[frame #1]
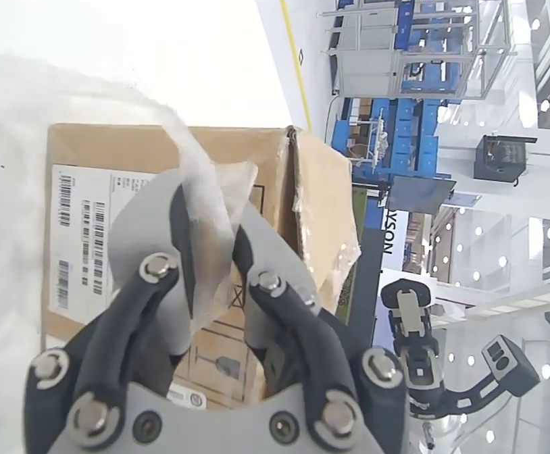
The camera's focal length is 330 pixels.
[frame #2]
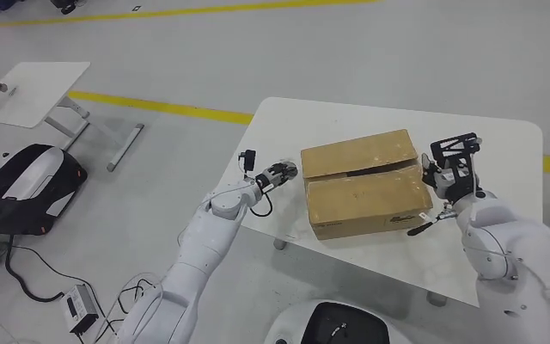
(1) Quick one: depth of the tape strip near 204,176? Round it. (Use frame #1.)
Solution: 0.1 m
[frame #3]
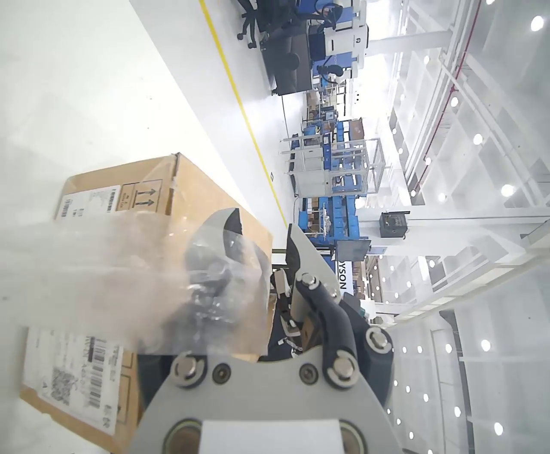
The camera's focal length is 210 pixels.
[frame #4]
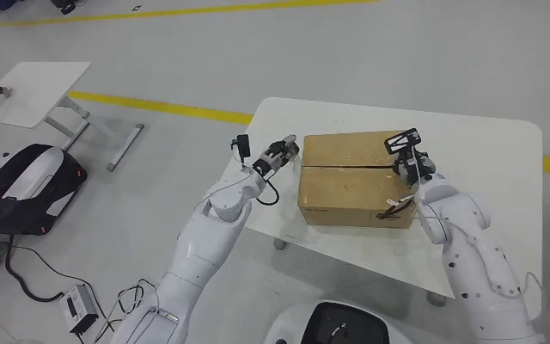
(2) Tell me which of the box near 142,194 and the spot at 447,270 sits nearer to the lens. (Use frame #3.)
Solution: the box near 142,194
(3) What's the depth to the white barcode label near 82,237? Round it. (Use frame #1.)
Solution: 0.2 m
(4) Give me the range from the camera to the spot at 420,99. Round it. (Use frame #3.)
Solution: 4.9 m
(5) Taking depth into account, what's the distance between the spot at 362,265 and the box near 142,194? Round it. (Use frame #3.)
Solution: 7.2 m
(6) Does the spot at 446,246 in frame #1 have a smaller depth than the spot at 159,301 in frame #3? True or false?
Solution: false
